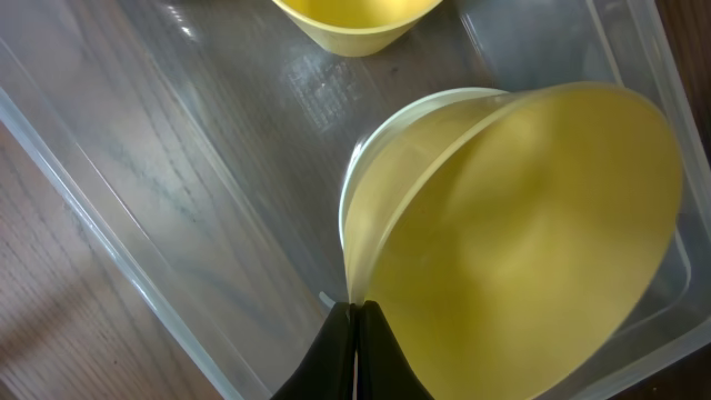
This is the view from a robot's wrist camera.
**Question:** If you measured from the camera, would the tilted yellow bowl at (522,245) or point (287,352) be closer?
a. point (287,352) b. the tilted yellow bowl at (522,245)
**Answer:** b

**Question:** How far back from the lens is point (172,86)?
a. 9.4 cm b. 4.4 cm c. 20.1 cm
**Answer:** c

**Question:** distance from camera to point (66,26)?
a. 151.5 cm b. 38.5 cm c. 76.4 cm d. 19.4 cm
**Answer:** d

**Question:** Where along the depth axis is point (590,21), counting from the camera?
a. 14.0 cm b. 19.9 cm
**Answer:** b

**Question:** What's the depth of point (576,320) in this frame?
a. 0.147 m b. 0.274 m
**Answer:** a

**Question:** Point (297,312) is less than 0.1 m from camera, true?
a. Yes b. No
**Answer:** b

